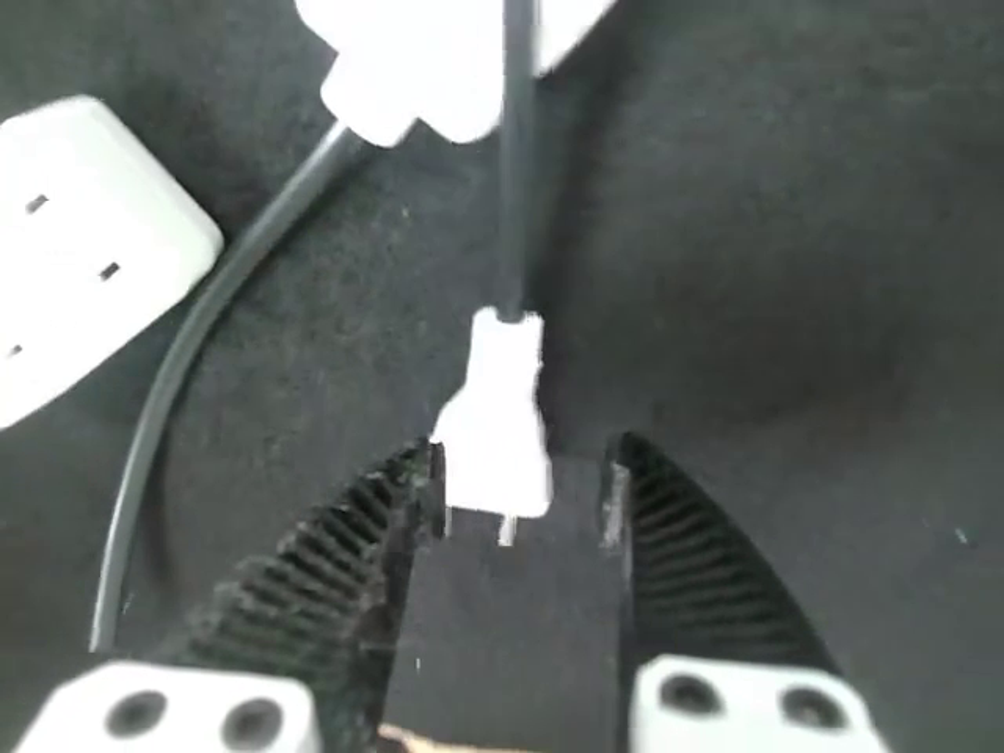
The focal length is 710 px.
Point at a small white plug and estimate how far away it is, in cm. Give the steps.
Pixel: (490, 427)
Opposite edges: (483, 310), (495, 513)
Apparent span = sqrt((495 - 483)^2 + (513 - 310)^2) = 203 px
True span ≈ 3.5 cm
Distance = focal length * true span / apparent span = 710 * 3.5 / 203 = 12.2 cm
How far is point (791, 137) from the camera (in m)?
0.10
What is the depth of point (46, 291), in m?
0.10
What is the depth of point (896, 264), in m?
0.11
